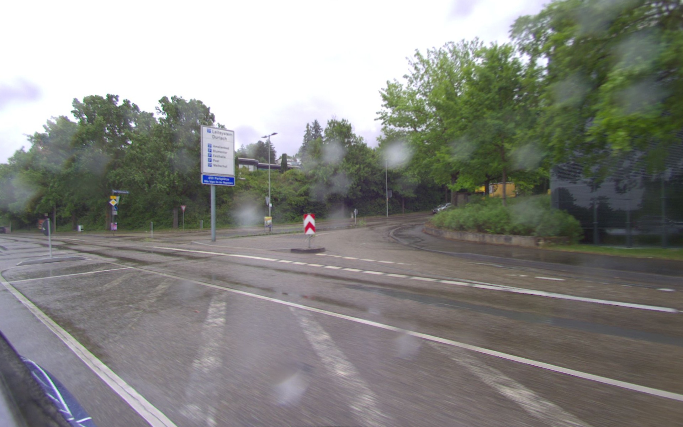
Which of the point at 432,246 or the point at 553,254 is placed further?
the point at 432,246

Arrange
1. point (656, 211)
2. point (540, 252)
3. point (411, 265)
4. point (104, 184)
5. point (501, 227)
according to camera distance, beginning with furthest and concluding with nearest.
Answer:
1. point (104, 184)
2. point (656, 211)
3. point (501, 227)
4. point (540, 252)
5. point (411, 265)

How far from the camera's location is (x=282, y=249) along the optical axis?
46.1ft

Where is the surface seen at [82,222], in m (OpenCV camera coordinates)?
(-42.27, 1.72, 59.15)

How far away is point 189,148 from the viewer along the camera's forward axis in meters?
41.5

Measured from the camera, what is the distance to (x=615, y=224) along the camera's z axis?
1757 centimetres

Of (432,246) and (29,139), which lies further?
(29,139)

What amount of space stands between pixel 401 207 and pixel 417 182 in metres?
6.69

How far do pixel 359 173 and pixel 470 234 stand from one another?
1280 inches

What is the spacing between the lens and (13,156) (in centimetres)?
6194

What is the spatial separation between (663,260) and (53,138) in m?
55.5

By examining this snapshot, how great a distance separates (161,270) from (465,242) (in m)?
13.2

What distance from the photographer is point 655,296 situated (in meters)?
5.97

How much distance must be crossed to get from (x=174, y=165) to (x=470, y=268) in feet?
123

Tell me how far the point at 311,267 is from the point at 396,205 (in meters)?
46.1

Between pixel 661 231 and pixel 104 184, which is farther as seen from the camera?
pixel 104 184

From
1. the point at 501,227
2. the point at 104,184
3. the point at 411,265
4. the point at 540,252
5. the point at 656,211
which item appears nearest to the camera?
the point at 411,265

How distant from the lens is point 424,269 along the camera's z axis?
30.6ft

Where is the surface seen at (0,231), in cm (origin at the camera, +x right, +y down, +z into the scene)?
(-6535, 365, 6917)

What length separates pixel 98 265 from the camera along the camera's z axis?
11775 millimetres

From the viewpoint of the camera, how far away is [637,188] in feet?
55.9

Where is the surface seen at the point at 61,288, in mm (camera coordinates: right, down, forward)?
(-6165, 1649, 7957)

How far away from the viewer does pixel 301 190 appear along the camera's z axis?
4796 centimetres
